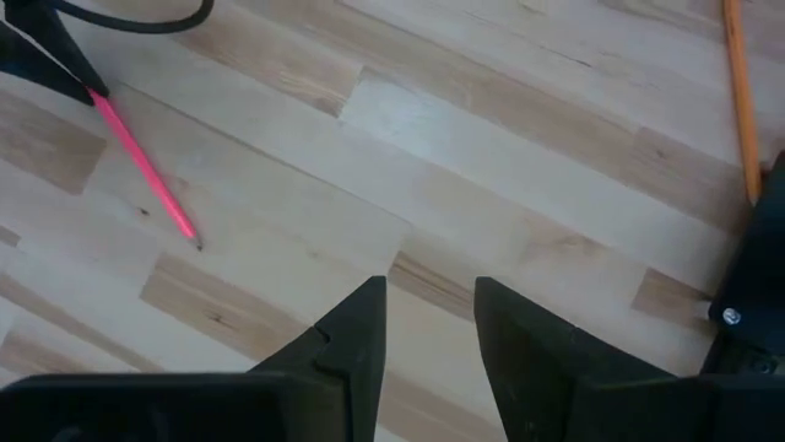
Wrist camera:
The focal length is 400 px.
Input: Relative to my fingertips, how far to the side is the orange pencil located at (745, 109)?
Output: right by 23.3 cm
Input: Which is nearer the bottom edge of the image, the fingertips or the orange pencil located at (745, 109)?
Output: the fingertips
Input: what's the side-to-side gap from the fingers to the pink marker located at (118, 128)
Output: left by 21.2 cm
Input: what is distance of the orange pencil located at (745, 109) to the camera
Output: around 27.3 cm
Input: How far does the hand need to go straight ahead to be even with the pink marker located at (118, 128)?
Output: around 19.8 cm
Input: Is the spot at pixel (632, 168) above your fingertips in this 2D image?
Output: yes
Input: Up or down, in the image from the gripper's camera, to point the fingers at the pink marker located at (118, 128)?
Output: up
